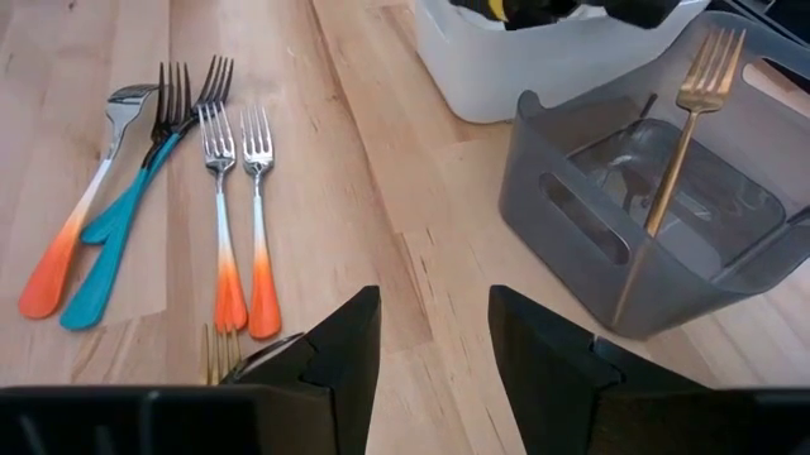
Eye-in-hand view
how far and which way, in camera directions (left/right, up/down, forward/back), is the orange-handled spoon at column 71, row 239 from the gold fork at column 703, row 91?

Left by 0.387 meters, then down by 0.093 meters, then back by 0.011 meters

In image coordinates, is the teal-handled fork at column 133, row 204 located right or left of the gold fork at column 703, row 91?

Left

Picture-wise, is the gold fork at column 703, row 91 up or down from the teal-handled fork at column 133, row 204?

Up

